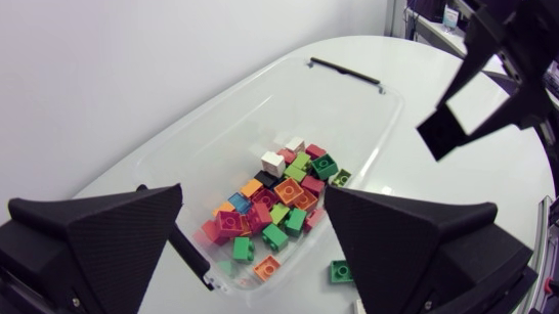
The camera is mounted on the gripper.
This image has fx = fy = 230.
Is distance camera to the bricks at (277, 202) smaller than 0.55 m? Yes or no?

Yes.

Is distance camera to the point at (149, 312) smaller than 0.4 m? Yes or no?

Yes.

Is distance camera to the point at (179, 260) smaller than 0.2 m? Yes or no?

No.

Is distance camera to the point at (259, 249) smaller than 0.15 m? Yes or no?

No.

